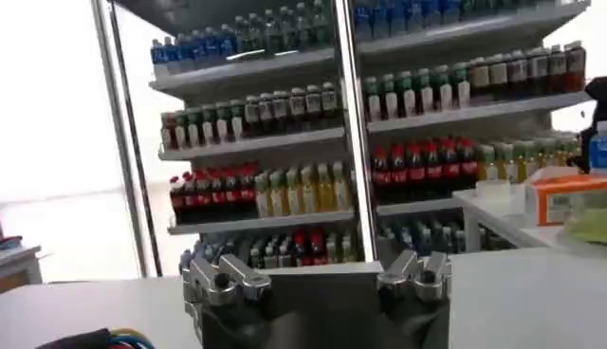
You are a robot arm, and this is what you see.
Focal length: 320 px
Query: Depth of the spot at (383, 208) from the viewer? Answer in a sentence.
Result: I'd say 4.2 feet.
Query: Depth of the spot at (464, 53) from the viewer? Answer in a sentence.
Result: I'd say 4.9 feet.
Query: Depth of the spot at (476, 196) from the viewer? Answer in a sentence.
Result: I'd say 3.4 feet.
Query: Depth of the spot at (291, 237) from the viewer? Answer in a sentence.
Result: I'd say 5.1 feet.
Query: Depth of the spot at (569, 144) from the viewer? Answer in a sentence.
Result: I'd say 4.0 feet.
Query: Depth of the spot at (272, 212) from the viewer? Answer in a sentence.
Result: I'd say 4.7 feet.
